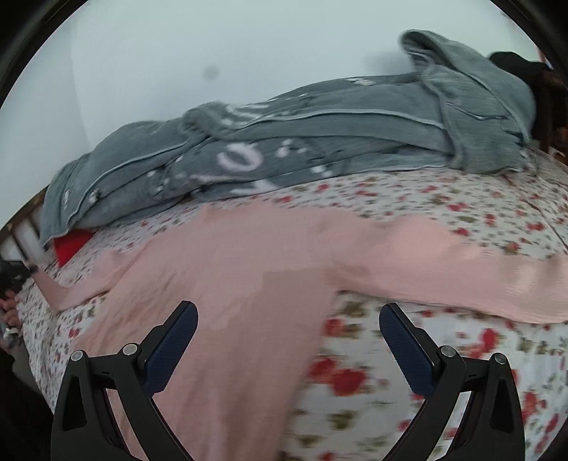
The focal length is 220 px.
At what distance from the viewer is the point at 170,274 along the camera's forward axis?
0.290 metres

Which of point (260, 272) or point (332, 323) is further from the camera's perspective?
point (260, 272)

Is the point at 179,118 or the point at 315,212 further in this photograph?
the point at 179,118

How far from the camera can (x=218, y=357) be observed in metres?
0.161

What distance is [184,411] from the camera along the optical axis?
0.395 ft

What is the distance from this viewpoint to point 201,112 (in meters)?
0.446

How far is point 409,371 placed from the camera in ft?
0.227

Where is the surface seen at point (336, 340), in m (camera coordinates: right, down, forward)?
(0.037, 0.074, 0.152)

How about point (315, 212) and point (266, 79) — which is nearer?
point (315, 212)

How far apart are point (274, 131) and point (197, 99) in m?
0.495

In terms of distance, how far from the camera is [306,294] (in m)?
0.203

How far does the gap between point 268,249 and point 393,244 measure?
15.2 cm

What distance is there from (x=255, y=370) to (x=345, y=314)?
3.36 inches

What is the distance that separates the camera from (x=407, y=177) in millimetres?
357

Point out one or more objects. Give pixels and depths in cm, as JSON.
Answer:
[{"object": "pink ribbed sweater", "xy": [227, 284], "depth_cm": 23.8}, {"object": "grey blanket", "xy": [320, 138], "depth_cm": 39.4}, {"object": "floral bedsheet", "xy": [408, 199], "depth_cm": 30.5}]

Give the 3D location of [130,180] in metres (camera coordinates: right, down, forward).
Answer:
(-0.439, -0.171, 0.477)

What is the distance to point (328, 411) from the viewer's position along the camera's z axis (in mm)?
107

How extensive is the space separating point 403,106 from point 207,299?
47.3 centimetres
